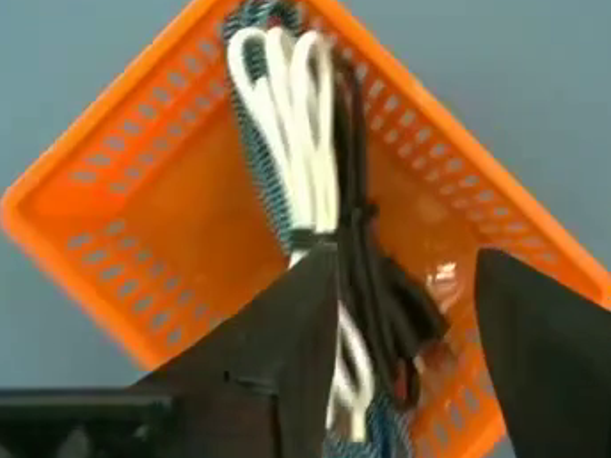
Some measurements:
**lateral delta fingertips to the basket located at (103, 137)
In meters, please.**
left 0.088 meters

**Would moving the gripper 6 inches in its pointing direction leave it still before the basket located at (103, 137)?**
no

